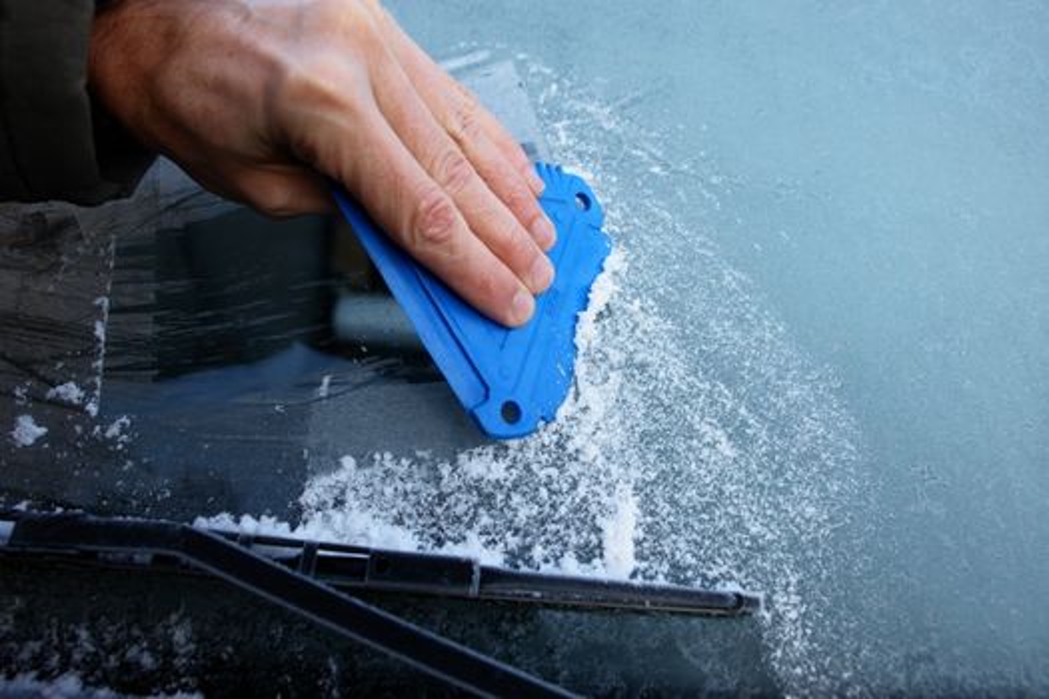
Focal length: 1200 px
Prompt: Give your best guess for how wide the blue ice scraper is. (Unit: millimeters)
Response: 103 millimetres

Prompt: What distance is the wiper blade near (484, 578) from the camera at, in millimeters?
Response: 403 millimetres

